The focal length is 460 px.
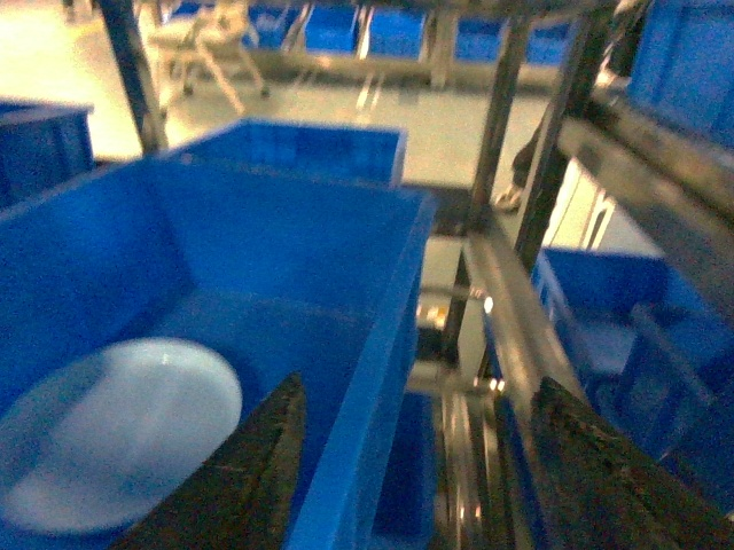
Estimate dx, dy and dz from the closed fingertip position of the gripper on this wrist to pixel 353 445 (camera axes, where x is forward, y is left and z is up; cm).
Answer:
(9.5, 1.8, -4.6)

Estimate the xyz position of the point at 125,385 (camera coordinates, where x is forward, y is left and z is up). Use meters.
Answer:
(0.426, 0.233, -0.094)

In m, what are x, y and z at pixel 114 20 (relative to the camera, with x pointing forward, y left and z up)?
(0.763, 0.437, 0.445)

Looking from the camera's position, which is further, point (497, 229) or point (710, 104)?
point (497, 229)

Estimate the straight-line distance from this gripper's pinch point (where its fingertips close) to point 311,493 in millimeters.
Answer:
100

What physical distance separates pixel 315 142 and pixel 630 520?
0.921 meters

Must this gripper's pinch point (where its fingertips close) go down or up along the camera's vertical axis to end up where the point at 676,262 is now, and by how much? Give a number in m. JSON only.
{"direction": "up", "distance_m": 0.045}

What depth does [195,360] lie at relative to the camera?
446 mm

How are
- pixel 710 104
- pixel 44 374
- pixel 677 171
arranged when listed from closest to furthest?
1. pixel 44 374
2. pixel 677 171
3. pixel 710 104

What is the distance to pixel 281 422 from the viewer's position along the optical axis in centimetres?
8.0

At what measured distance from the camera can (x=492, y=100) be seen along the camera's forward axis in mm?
802

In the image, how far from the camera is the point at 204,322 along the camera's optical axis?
1.714 feet

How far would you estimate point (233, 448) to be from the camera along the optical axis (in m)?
0.074

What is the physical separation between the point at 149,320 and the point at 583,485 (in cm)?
52.7

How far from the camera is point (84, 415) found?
397mm

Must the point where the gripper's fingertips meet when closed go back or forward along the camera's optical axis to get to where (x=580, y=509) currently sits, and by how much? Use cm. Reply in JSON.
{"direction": "back", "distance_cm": 2.3}

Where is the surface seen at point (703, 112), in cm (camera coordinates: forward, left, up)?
(64.2, -46.3, 24.3)

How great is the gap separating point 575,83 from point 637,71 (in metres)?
0.195

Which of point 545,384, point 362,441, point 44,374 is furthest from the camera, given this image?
point 44,374

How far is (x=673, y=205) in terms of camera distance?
0.472 metres

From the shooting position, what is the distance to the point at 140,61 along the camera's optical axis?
2.673ft

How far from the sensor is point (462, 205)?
93.7 centimetres

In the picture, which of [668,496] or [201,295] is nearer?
[668,496]

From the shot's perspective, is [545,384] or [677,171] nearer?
[545,384]

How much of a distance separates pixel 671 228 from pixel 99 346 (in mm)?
604

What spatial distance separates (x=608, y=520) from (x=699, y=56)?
810 mm

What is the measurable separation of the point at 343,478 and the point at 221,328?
1.221 feet
